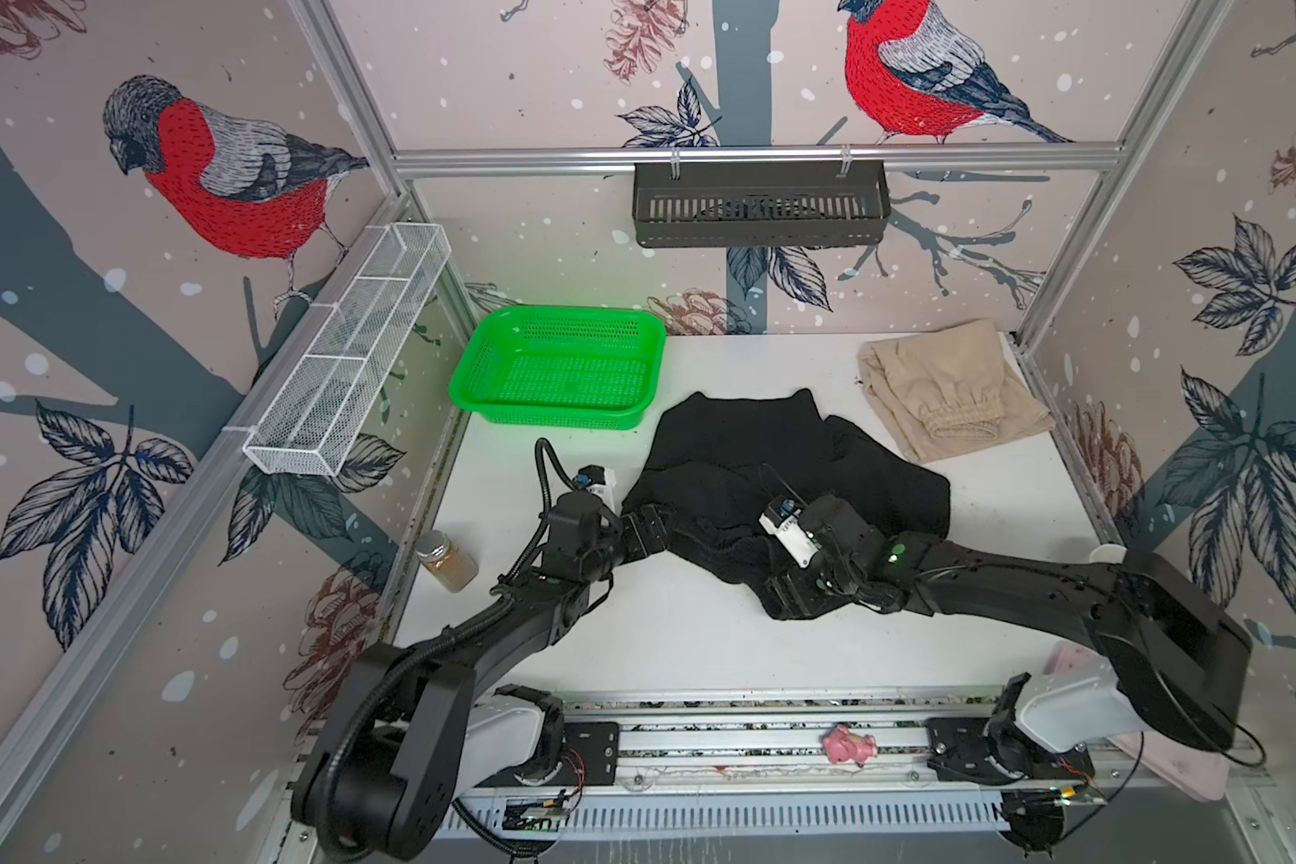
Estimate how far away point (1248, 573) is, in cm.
73.4
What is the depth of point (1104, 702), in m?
0.510
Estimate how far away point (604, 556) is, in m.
0.754
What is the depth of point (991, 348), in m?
1.140
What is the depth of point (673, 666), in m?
0.830
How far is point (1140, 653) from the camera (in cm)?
42.0
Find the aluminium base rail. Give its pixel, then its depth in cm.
(835, 764), 73.7 cm
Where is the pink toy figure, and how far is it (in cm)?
(841, 746), 72.4 cm
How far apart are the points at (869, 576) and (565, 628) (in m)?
0.348
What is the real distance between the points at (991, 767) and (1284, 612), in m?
0.393
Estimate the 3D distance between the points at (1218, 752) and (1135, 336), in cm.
68.1
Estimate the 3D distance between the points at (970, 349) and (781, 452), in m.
0.448
